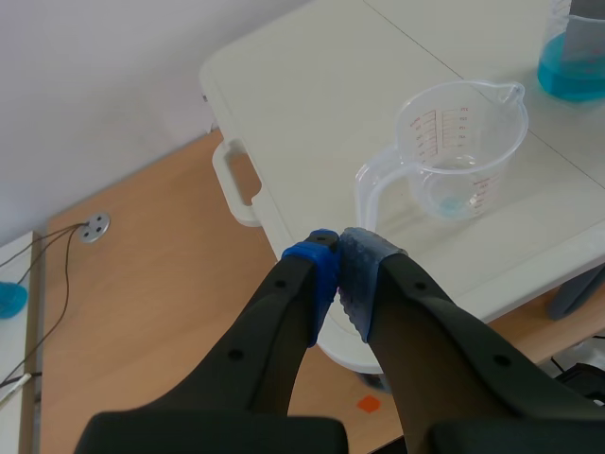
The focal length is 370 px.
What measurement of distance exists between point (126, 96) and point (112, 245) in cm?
29.2

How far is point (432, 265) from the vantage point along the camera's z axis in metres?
0.32

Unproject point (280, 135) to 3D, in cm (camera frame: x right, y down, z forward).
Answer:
(-3.1, -11.8, 44.5)

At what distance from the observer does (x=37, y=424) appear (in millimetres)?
582

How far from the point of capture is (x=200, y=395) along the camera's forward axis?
0.198 ft

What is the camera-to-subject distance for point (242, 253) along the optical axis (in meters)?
0.64

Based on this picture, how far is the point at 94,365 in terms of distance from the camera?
0.60 meters

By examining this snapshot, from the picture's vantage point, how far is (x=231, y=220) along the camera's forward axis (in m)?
0.68

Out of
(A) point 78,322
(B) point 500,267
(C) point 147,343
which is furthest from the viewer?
(A) point 78,322

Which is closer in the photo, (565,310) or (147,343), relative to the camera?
(565,310)

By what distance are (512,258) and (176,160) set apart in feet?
2.33

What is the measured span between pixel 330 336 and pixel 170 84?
0.64 metres

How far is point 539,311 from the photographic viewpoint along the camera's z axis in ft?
1.52

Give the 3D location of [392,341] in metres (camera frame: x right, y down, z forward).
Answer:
(0.022, 0.027, 0.094)

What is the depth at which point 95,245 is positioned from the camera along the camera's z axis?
0.74 m

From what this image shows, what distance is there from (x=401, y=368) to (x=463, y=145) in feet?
0.97

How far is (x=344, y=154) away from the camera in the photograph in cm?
40.5

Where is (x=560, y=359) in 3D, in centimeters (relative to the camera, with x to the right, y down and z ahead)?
(30.7, 15.2, 44.5)

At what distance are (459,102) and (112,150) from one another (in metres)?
0.72

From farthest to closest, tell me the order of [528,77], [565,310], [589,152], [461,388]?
[565,310] → [528,77] → [589,152] → [461,388]

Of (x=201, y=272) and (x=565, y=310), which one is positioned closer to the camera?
(x=565, y=310)

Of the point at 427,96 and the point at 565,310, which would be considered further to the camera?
the point at 565,310

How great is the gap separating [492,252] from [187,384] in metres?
0.30
